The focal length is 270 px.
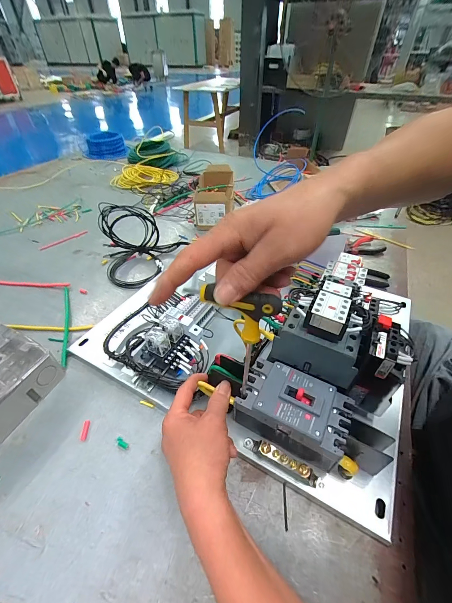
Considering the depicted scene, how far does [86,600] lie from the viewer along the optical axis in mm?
265

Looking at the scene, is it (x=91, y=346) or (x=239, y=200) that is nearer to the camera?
(x=91, y=346)

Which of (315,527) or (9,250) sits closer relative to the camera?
(315,527)

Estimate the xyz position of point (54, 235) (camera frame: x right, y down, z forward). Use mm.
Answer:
(-480, -184, 763)

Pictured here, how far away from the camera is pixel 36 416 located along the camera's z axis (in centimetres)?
39.2

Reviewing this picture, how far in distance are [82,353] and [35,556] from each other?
250mm

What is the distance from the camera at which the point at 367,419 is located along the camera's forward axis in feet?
1.236

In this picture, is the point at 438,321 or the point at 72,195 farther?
the point at 438,321

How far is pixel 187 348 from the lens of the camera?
432 millimetres

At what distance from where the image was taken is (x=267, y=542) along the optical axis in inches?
11.53

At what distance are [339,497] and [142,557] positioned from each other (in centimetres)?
24.9

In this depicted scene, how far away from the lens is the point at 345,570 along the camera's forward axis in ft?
0.914

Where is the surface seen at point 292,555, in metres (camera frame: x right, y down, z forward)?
(0.069, 0.267, 0.286)

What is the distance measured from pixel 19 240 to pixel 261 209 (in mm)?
797

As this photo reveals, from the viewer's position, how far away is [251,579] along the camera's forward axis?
0.691 ft

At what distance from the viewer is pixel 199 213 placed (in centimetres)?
74.7

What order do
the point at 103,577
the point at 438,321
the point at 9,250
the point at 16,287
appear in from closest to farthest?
the point at 103,577, the point at 16,287, the point at 9,250, the point at 438,321

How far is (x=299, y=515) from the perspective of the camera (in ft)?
1.017

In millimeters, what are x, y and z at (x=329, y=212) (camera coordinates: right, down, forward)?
(84, -72, 220)

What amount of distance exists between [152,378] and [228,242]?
0.873 feet

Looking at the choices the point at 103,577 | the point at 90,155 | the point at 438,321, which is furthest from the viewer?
the point at 438,321

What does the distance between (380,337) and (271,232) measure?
20.9cm

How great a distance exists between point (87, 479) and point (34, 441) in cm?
9.7
